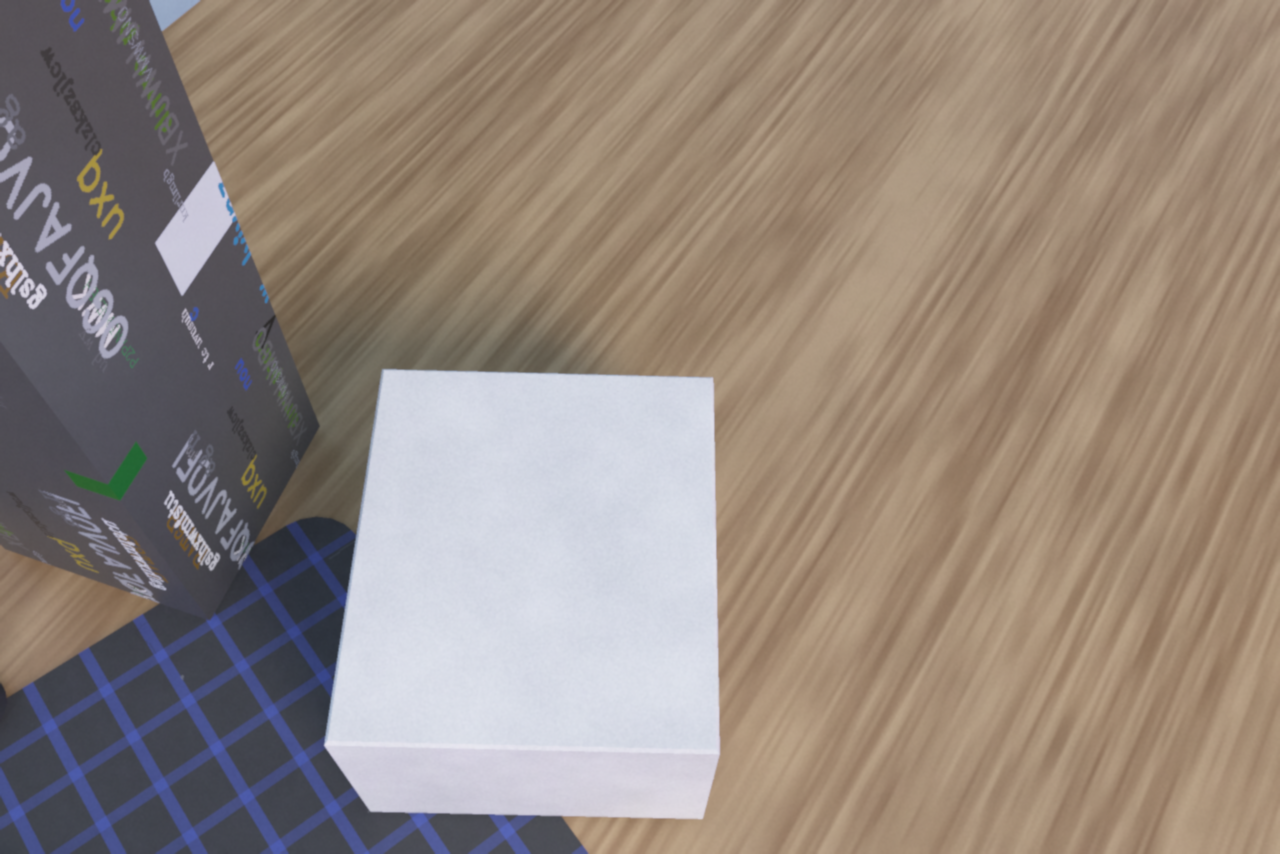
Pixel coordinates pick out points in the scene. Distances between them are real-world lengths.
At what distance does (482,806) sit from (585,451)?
99mm

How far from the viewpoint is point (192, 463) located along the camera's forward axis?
0.321m

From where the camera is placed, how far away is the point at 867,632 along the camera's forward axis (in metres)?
0.362

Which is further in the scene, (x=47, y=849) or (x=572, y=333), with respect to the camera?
(x=572, y=333)

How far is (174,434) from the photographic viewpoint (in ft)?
1.011

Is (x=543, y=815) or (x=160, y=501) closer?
(x=160, y=501)

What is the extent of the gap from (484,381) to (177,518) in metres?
0.089

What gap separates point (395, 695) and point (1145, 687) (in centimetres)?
21.8

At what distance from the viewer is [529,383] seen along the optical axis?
1.080 feet

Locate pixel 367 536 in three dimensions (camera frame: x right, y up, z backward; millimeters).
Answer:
(-69, -28, -305)

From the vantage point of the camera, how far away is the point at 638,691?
0.935 feet

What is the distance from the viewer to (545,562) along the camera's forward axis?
0.302 m

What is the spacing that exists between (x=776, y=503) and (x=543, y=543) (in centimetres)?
10.5

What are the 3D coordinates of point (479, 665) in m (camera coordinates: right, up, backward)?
(-0.038, -0.057, -0.288)

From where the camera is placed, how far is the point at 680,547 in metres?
0.305

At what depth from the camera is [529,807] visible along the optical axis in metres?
0.324

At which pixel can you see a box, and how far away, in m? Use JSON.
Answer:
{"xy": [533, 598], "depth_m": 0.297}

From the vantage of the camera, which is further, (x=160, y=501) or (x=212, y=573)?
(x=212, y=573)
